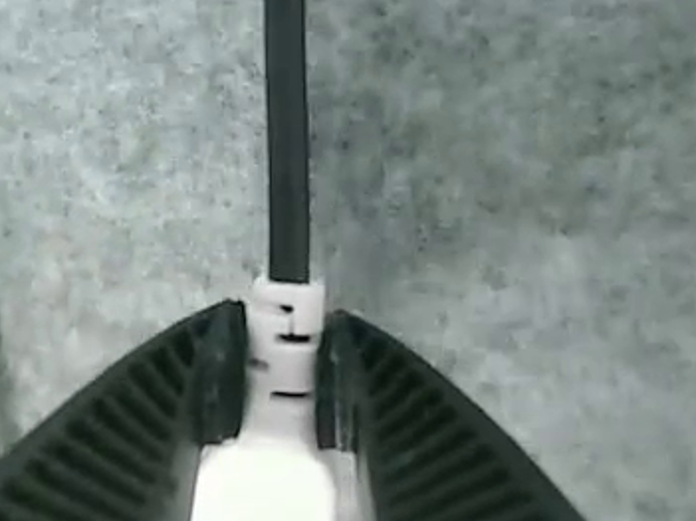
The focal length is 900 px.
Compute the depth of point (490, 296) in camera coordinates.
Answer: 166mm.
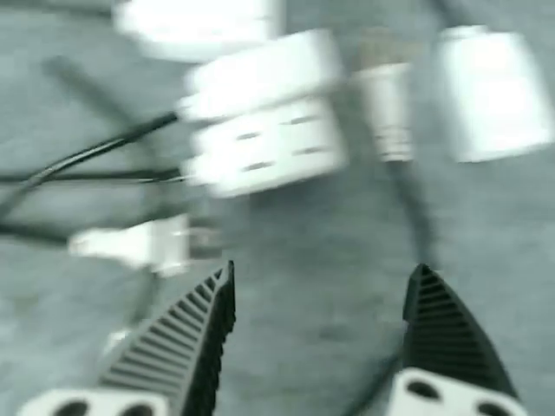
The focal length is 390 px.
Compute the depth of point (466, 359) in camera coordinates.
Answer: 82mm.
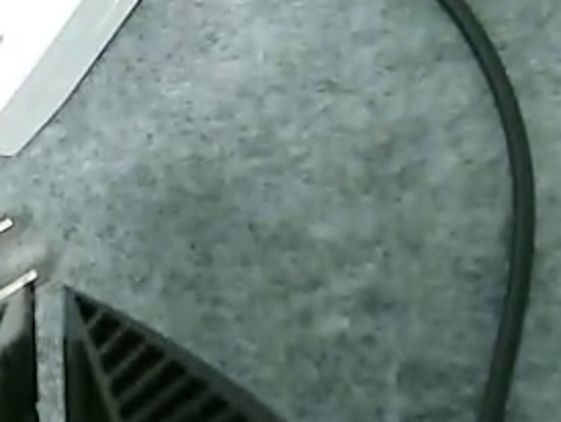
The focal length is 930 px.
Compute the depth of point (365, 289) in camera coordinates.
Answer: 144mm.
